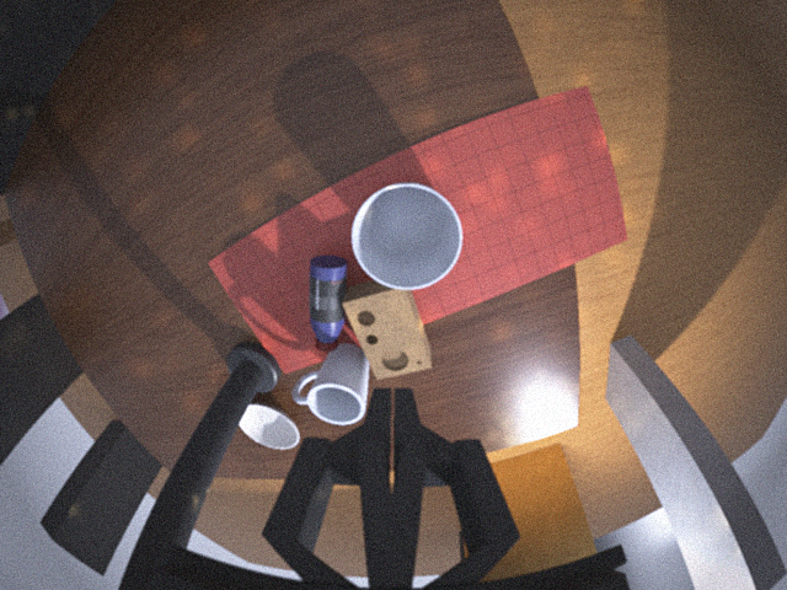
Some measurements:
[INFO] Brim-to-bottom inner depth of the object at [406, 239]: 75 mm
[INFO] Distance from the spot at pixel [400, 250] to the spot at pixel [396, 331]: 95 mm
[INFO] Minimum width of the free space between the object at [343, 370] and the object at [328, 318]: 8 mm
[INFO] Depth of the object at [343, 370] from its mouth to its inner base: 89 mm
